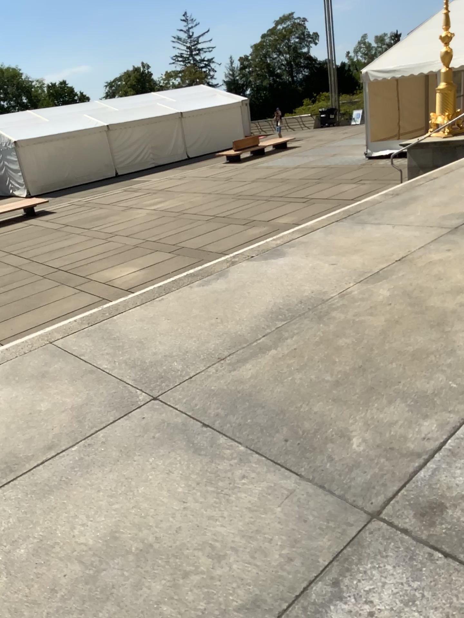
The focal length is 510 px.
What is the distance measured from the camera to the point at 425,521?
173 centimetres

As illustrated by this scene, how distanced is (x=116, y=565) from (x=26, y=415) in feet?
4.21

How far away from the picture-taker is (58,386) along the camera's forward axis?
123 inches

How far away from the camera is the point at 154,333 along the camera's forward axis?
3.43 meters

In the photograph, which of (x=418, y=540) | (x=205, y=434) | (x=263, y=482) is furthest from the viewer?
(x=205, y=434)

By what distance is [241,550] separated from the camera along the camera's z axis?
5.70 feet

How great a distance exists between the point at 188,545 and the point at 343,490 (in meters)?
0.61

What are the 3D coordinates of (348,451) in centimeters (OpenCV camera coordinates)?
(49, 62, 211)

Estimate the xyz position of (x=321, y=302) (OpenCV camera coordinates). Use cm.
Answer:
(63, 0, 354)

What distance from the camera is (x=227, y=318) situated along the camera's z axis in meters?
3.54

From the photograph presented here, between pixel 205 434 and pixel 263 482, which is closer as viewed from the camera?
pixel 263 482

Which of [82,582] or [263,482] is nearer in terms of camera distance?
[82,582]

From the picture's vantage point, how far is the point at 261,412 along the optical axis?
8.11ft

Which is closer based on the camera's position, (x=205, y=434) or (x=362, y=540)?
(x=362, y=540)

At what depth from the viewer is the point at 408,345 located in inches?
113

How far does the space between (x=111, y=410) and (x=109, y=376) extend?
450 millimetres

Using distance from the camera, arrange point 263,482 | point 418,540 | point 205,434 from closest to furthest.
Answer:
point 418,540
point 263,482
point 205,434

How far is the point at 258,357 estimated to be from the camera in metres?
2.95

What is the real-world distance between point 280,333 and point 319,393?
28.3 inches

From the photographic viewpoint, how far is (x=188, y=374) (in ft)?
9.51

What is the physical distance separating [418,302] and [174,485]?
205 cm

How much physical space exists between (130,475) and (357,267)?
262 centimetres

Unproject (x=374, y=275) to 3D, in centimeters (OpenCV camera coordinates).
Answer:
(110, -21, 388)
